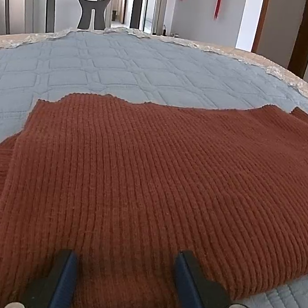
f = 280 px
### What depth does the camera see the spot at pixel (171, 27) at (meters)? Round it. Use a full sentence.
Looking through the camera, the spot at pixel (171, 27) is about 3.5 m away.

### Let me know the depth of the spot at pixel (294, 24). (in meters) Round it. Use a full sentence.
The scene depth at the spot at pixel (294, 24) is 2.6 m.

### closest to cam between the spot at pixel (12, 298) and the rust-brown knitted sweater located at (150, 182)? Use a full sentence.
Between the spot at pixel (12, 298) and the rust-brown knitted sweater located at (150, 182), the one that comes first in depth is the spot at pixel (12, 298).

